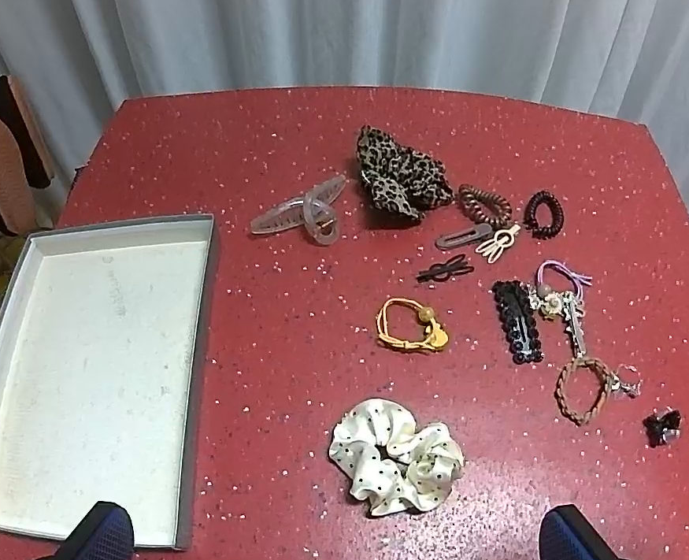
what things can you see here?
scrunchies, hair ties, hair clips, a shallow tray, a table and a curtain

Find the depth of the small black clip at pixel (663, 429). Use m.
Approximately 0.332 m

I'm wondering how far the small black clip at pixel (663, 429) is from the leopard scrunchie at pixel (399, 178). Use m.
Approximately 0.331 m

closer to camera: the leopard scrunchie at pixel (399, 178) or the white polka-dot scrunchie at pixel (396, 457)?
The white polka-dot scrunchie

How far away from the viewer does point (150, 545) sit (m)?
Approximately 0.273 m

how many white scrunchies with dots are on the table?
there's one white dotted scrunchie.

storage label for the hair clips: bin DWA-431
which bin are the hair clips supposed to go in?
the hair clips go in bin DWA-431.

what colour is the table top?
the table top is red with light specks.

